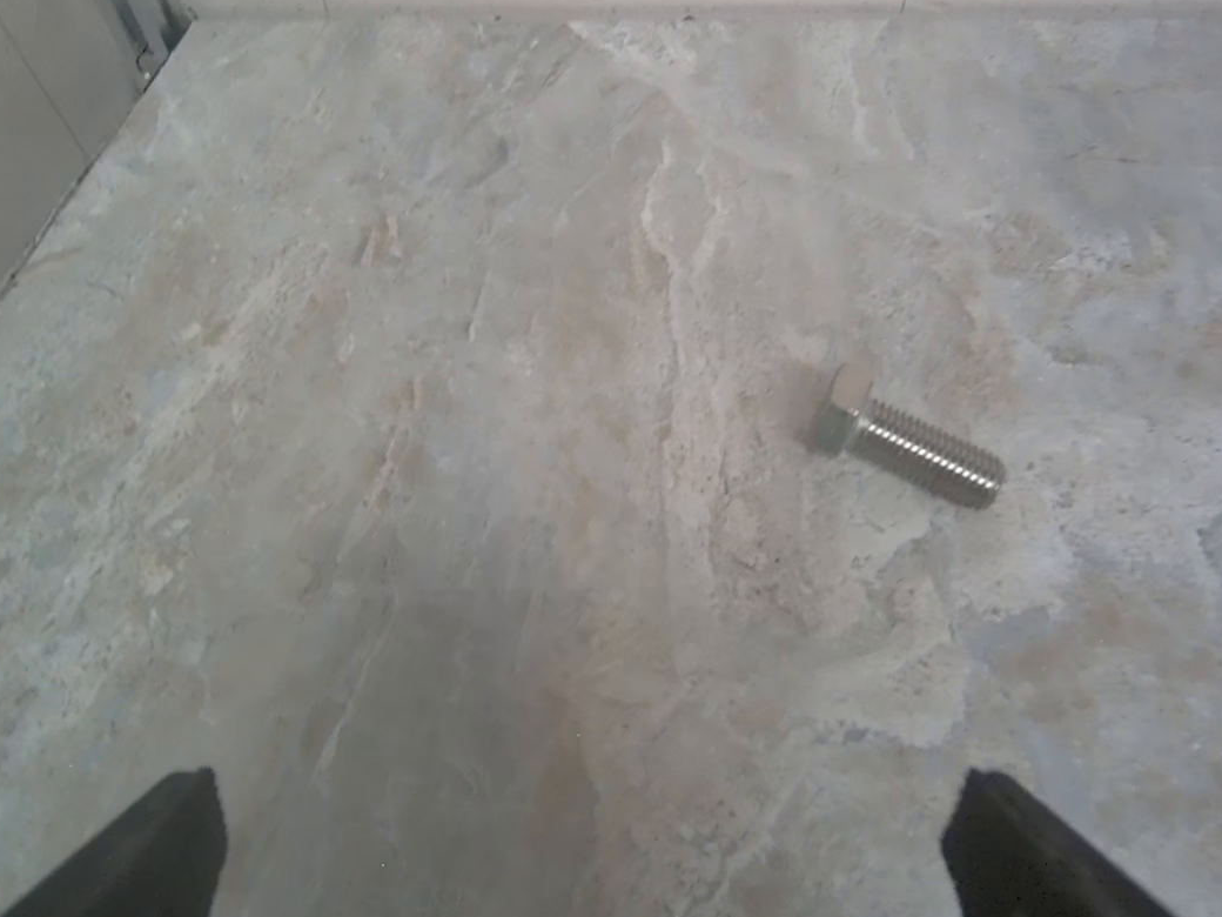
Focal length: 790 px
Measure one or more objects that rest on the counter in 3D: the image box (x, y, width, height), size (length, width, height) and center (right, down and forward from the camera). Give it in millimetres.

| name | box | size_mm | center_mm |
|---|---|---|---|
| silver metal bolt | [812, 355, 193, 153] | [47, 24, 18] | [81, -7, 217] |

